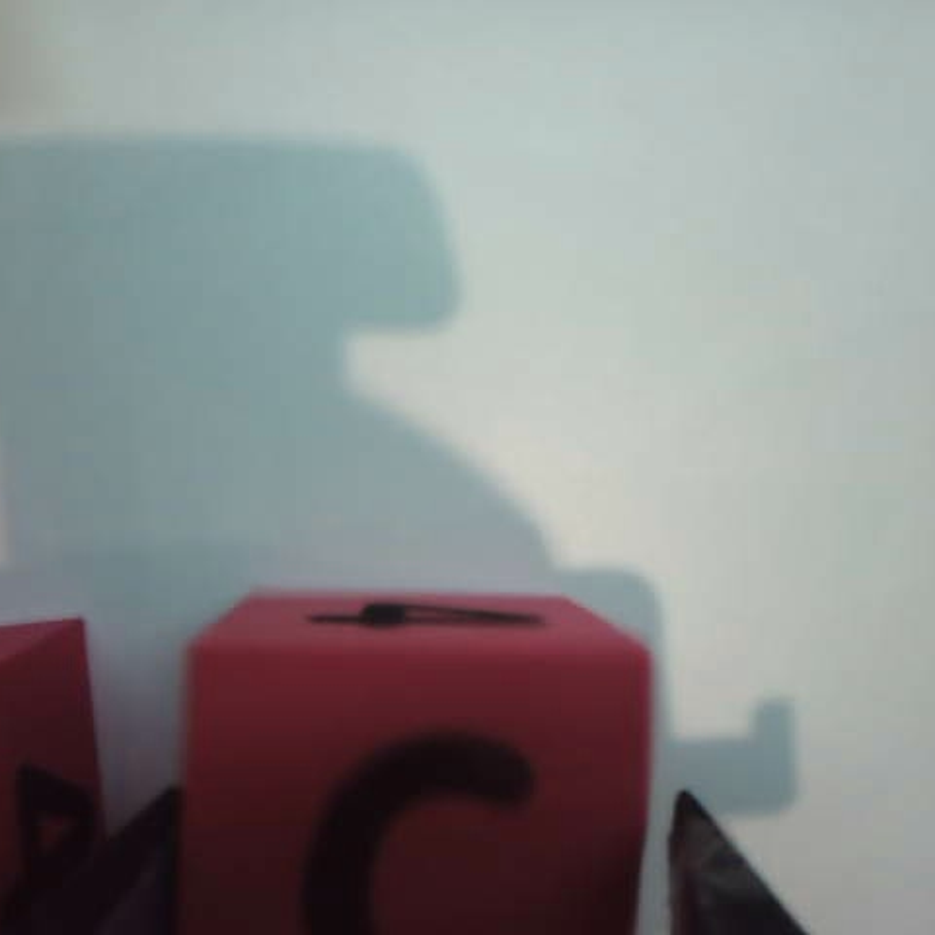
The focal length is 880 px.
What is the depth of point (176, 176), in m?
0.140
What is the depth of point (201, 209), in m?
0.141
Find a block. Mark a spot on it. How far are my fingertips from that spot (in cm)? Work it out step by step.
Where the fingertips would meet: at (429, 824), depth ≈ 9.5 cm
Block: at (417, 764), depth ≈ 8.9 cm
Forward = object depth - fingertip depth = 8.9 - 9.5 = -0.6 cm
Right of the fingertips ≈ -0.1 cm
Down from the fingertips ≈ -0.8 cm
Distance = √(forward² + right² + down²) = √((-0.6)² + (-0.1)² + (-0.8)²) = 1.0 cm
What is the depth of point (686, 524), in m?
0.152
